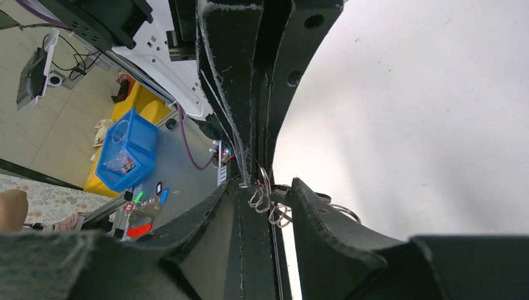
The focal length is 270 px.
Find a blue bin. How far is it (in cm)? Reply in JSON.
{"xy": [136, 132], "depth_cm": 86.7}
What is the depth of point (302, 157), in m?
0.513
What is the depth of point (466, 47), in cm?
41.6
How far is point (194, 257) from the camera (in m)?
0.066
